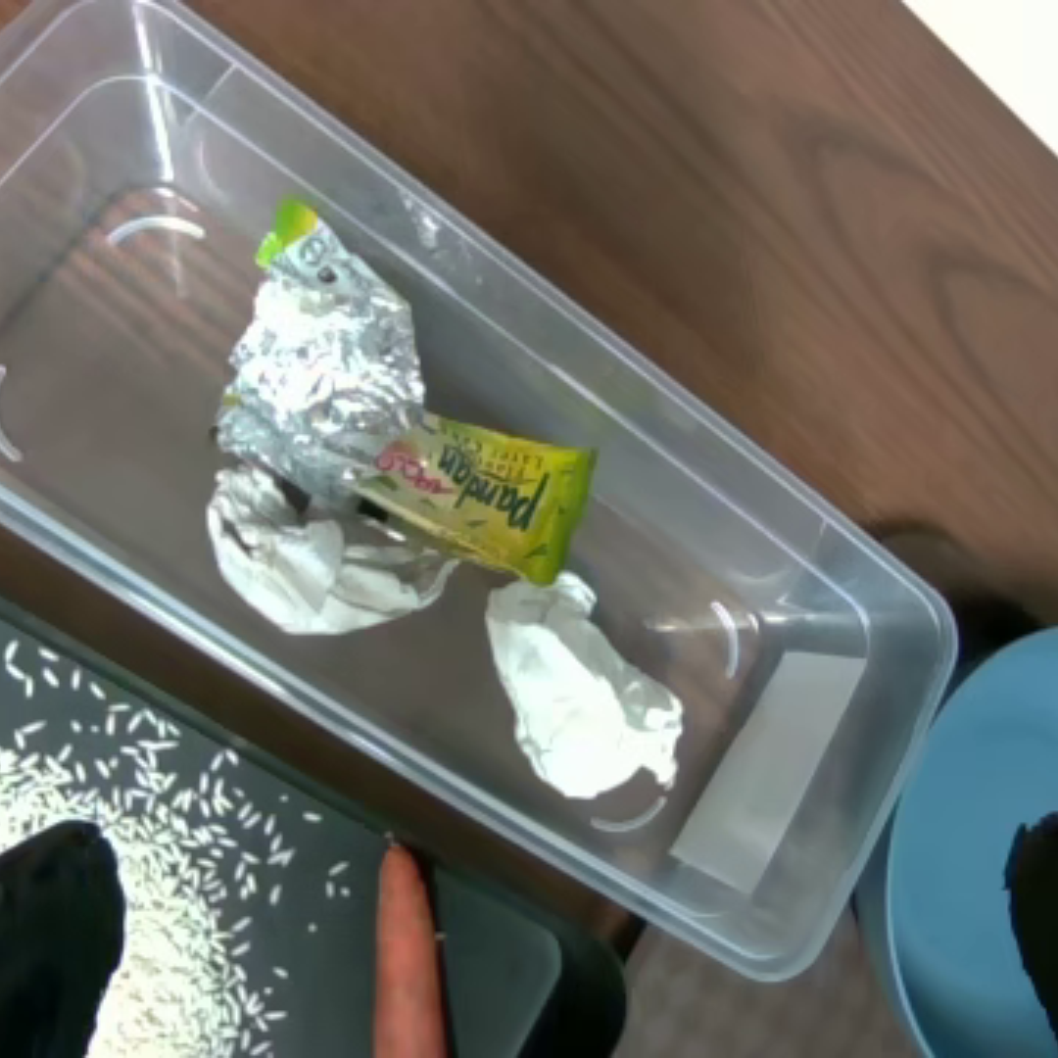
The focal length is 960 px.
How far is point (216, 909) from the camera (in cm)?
31.5
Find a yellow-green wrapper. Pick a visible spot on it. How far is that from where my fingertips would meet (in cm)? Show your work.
Where the fingertips would meet: pixel (549, 869), depth ≈ 9.5 cm
Yellow-green wrapper: pixel (483, 486), depth ≈ 32.2 cm
Forward = object depth − fingertip depth = 32.2 − 9.5 = 22.7 cm
Right of the fingertips ≈ -2.4 cm
Down from the fingertips ≈ -4.9 cm
Straight-line distance = √(forward² + right² + down²) = √(22.7² + (-2.4)² + (-4.9)²) = 23.3 cm
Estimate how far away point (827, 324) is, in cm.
42.3
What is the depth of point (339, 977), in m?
0.327
